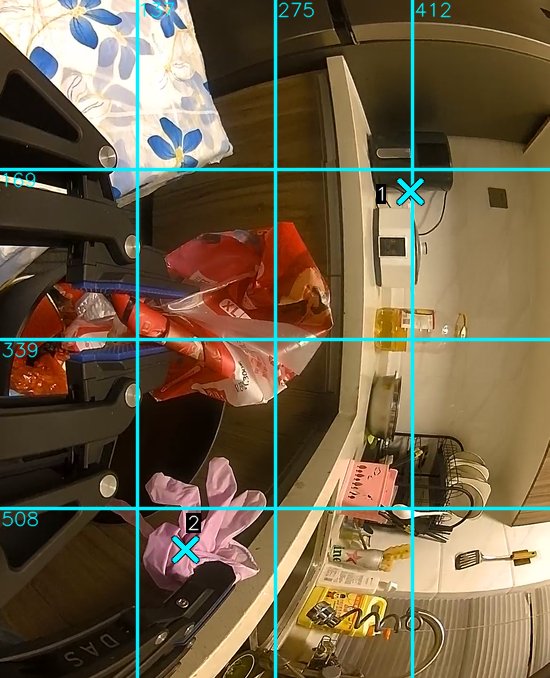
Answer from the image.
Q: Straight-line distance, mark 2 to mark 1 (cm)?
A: 127.5
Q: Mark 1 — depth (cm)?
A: 100.6
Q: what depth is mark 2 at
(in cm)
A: 11.5
